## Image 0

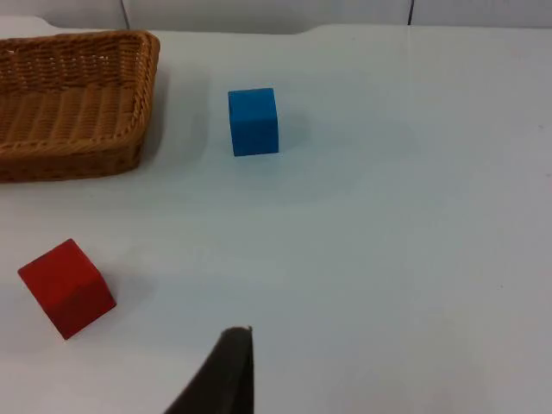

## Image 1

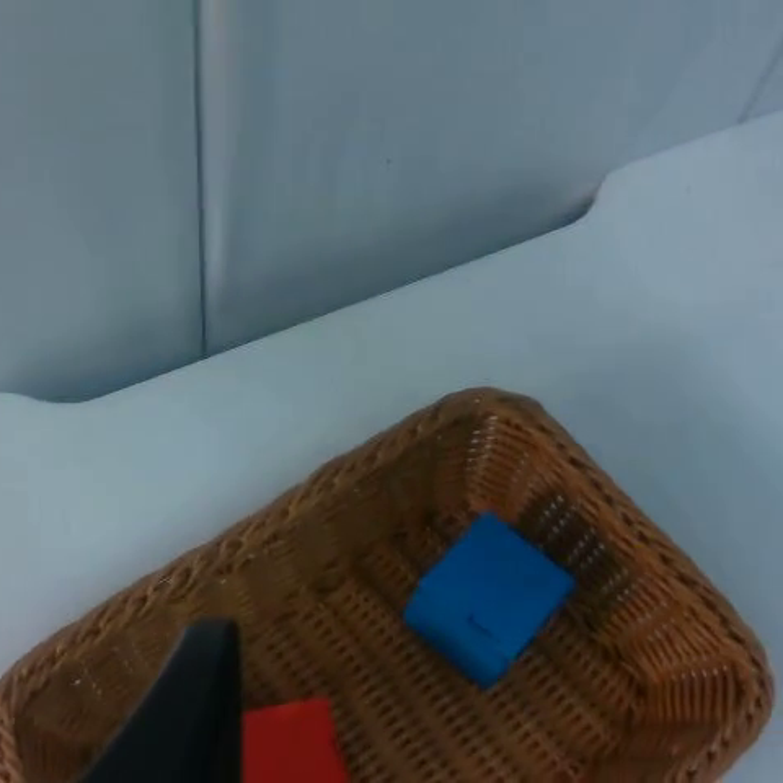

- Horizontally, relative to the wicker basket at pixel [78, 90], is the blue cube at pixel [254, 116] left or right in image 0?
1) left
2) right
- 2
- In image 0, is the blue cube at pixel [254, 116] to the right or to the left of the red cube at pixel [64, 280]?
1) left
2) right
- 2
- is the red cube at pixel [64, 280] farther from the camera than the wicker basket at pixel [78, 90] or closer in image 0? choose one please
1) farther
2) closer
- 2
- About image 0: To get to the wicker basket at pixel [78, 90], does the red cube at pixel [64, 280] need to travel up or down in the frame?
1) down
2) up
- 2
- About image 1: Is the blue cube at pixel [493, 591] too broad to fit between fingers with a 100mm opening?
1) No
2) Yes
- 1
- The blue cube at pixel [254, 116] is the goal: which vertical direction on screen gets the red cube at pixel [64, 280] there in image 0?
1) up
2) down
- 1
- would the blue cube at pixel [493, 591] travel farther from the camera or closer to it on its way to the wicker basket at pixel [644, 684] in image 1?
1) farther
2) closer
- 2
